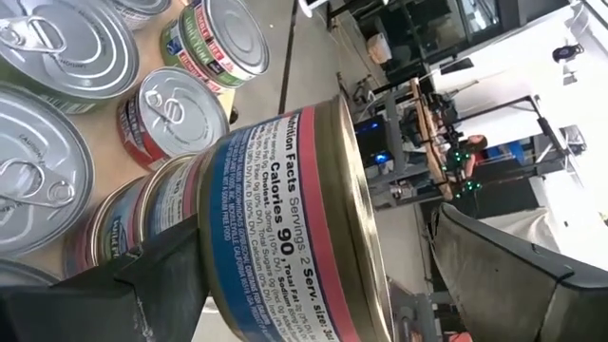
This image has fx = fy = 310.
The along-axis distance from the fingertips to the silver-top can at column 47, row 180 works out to 0.047 m.
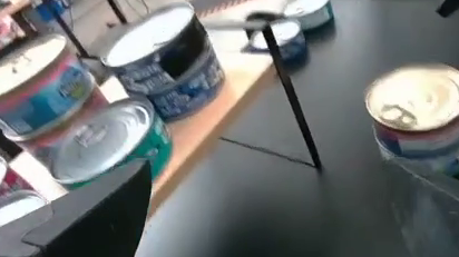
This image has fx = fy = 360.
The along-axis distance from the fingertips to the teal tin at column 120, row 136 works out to 0.137 m.
